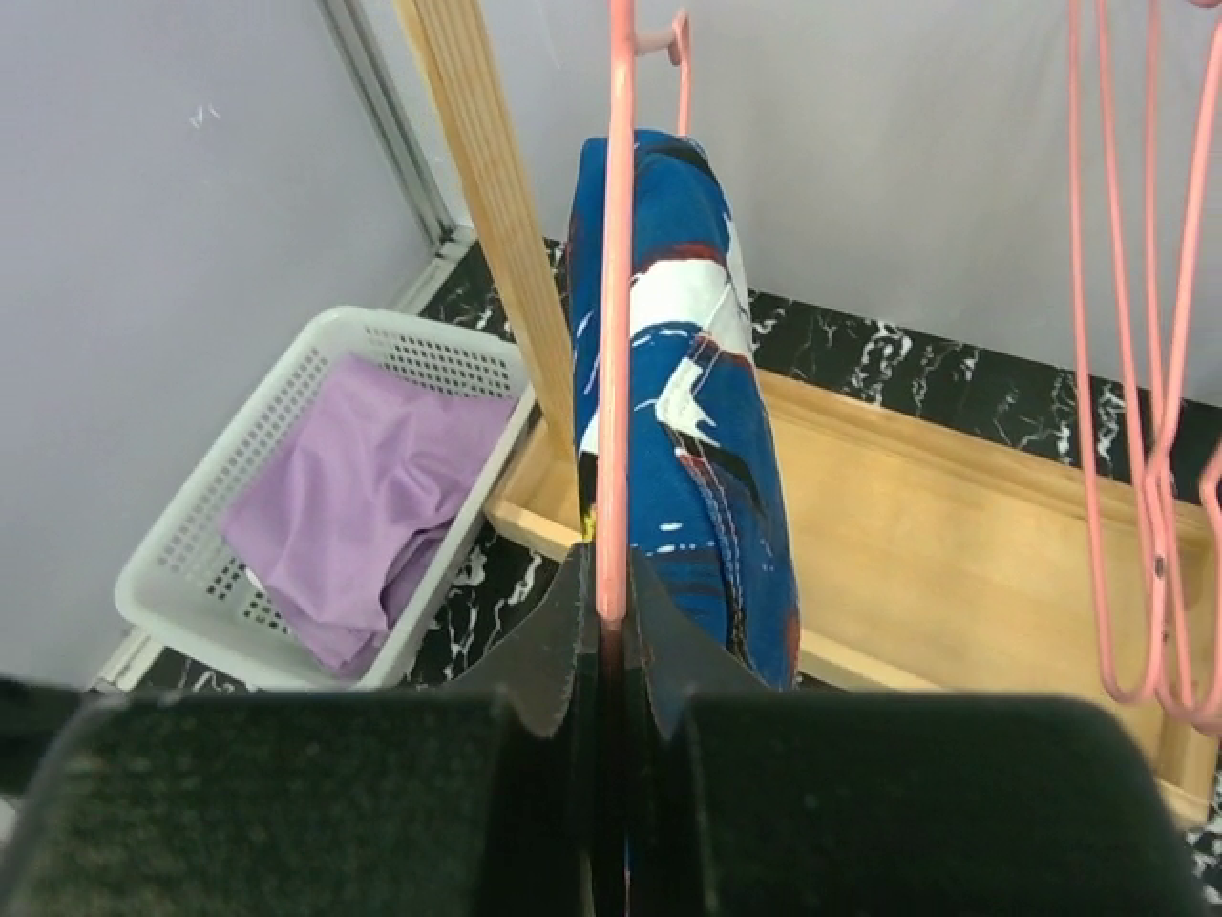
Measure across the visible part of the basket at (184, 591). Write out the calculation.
Physical size ≈ 35.4 cm
Opposite edges: (239, 676), (413, 317)
Size in pixels = √((413 − 239)² + (676 − 317)²) = 399 px
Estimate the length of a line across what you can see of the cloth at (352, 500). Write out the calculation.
Physical size ≈ 22.8 cm
Opposite edges: (282, 613), (423, 388)
Size in pixels = √((423 − 282)² + (613 − 388)²) = 266 px
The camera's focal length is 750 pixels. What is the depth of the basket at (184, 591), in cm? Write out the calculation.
Distance from the camera = focal length × physical size / size in pixels = 750 × 35.4 / 399 = 66.5 cm
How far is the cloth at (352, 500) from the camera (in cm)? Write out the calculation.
Distance from the camera = focal length × physical size / size in pixels = 750 × 22.8 / 266 = 64.3 cm
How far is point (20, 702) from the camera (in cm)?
20.0
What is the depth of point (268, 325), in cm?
79.6
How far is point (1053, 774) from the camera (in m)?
0.031
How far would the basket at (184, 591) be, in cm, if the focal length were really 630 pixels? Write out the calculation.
Distance from the camera = focal length × physical size / size in pixels = 630 × 35.4 / 399 = 55.9 cm
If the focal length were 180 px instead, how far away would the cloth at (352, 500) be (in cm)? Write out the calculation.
Distance from the camera = focal length × physical size / size in pixels = 180 × 22.8 / 266 = 15.4 cm
